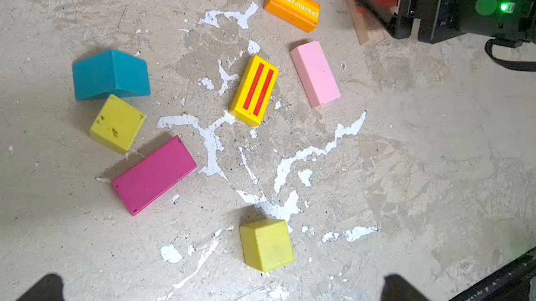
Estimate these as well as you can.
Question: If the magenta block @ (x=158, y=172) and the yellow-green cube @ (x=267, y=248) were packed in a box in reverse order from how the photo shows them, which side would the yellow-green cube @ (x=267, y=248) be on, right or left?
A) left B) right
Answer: A) left

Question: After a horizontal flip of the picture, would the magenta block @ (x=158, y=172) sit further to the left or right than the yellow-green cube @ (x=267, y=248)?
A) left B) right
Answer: B) right

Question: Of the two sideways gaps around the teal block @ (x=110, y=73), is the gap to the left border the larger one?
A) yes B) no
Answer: B) no

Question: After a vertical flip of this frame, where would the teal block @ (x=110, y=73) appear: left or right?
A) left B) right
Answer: A) left

